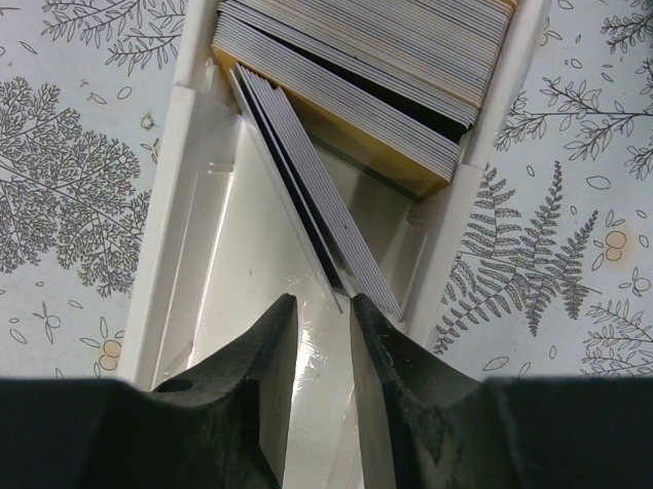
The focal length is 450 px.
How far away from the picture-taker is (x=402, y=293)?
0.20 m

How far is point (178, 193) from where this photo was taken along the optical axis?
0.14 metres

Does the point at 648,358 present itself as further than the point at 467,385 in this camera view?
Yes

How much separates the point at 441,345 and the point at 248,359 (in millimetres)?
138

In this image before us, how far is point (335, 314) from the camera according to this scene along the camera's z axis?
0.666 ft

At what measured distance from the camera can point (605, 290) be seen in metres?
0.20

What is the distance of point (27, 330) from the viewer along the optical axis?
0.706ft

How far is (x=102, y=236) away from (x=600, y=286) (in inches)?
8.98

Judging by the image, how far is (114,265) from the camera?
0.681 feet

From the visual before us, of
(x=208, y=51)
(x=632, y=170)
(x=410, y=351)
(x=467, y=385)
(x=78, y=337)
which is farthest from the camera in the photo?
(x=78, y=337)

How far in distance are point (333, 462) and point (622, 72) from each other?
216mm

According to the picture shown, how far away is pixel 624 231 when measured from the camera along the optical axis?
0.19 m

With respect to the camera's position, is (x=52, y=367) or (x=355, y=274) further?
(x=52, y=367)

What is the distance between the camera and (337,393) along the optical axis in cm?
20.8

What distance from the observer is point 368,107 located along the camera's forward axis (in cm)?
13.4

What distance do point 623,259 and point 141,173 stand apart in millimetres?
218

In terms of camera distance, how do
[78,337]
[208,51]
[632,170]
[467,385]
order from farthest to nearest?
[78,337]
[632,170]
[208,51]
[467,385]

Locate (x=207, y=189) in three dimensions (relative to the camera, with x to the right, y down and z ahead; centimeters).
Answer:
(-4.8, -2.2, 17.9)

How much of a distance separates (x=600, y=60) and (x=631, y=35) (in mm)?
15

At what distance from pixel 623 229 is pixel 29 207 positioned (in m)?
0.27

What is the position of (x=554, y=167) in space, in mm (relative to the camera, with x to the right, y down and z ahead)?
(98, -33, 191)

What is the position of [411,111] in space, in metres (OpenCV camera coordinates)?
(0.026, -0.041, 0.137)
